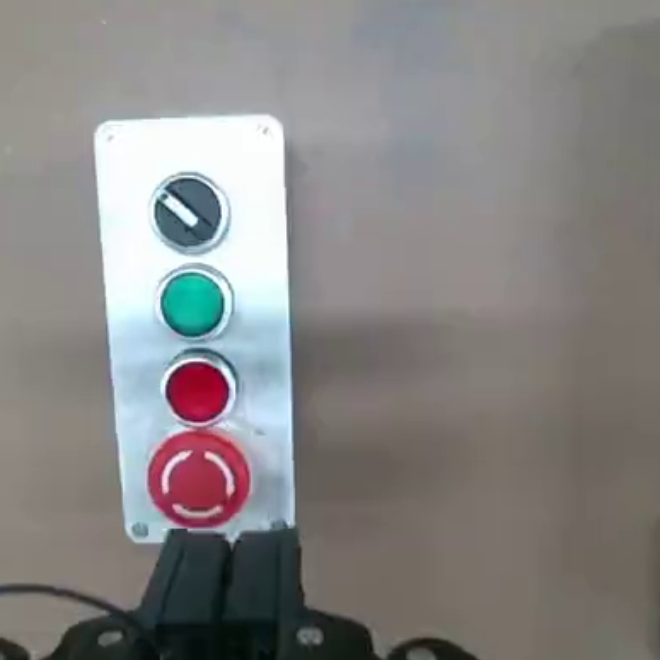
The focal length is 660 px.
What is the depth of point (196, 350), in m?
0.25
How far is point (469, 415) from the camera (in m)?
0.33
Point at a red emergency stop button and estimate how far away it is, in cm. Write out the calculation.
Pixel: (198, 480)
Edges: (147, 478), (249, 478)
Apparent span = 249 - 147 = 102 px
Actual span ≈ 3.8 cm
Distance = focal length · actual span / apparent span = 660 · 3.8 / 102 = 24.6 cm
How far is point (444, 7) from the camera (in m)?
0.29
